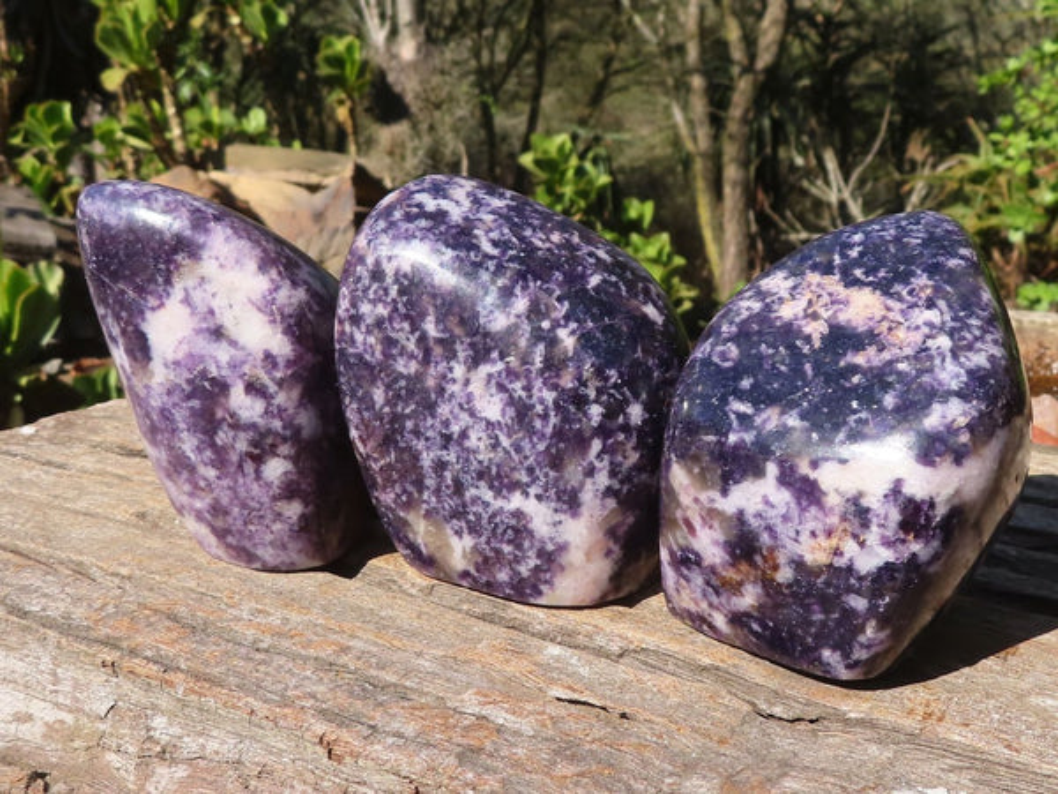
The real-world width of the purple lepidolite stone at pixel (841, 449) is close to 0.089 m.
